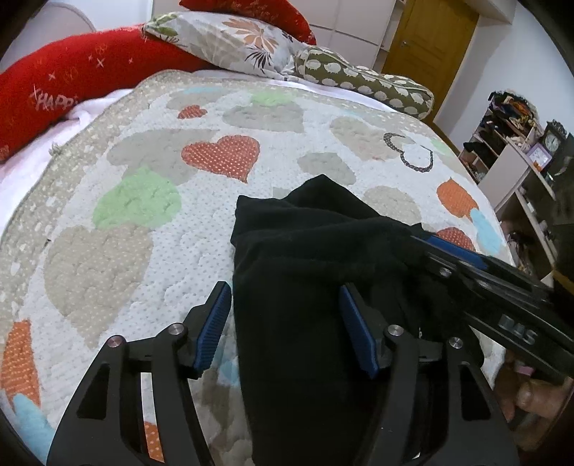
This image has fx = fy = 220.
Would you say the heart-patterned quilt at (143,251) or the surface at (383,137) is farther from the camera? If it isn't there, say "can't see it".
The surface at (383,137).
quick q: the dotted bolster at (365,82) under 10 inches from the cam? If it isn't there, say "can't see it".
No.
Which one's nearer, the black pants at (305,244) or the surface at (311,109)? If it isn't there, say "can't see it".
The black pants at (305,244).
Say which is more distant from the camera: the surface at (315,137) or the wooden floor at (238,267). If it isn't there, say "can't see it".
can't see it
